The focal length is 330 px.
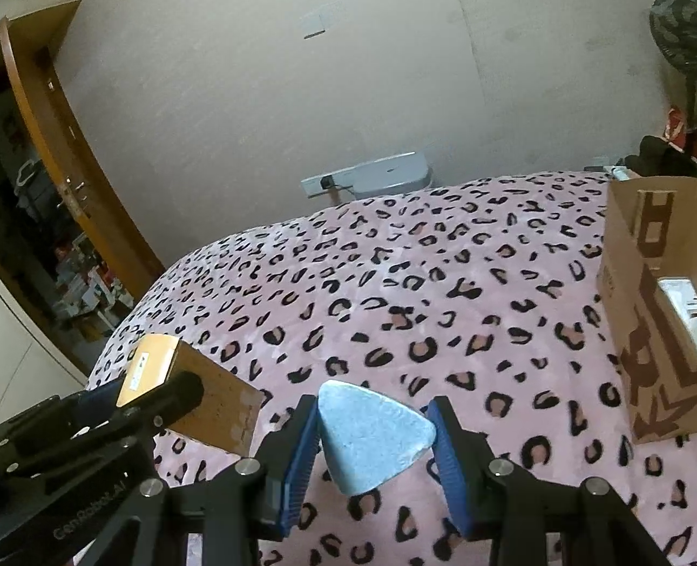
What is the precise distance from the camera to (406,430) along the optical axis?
9.6cm

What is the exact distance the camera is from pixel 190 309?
2.098 feet

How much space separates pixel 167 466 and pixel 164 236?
1734 mm

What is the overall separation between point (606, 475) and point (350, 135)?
1325mm

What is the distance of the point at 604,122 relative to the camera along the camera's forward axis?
0.93m

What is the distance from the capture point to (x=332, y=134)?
4.133 ft

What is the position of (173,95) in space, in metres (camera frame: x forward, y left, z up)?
(1.202, 0.813, 0.881)

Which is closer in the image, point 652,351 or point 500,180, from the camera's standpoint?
point 652,351

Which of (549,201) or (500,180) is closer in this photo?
(549,201)

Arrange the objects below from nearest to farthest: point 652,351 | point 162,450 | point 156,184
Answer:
point 652,351
point 162,450
point 156,184

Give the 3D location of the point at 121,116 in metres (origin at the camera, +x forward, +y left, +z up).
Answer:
(1.273, 1.191, 0.898)

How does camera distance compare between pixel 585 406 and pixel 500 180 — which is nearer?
pixel 585 406

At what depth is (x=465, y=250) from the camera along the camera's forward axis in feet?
1.60

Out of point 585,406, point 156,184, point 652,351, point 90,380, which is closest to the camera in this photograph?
point 652,351

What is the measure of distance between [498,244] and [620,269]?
0.23 metres

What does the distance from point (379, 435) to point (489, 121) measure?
4.303 ft

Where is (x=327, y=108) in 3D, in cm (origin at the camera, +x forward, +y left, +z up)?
(119.1, 9.3, 69.3)

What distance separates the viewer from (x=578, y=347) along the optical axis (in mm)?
297

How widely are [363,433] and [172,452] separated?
0.42m

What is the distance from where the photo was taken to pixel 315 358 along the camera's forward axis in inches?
16.59

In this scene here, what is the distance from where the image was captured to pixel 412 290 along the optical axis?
458 millimetres

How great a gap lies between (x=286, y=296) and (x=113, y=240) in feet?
5.29

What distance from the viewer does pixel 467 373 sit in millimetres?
334
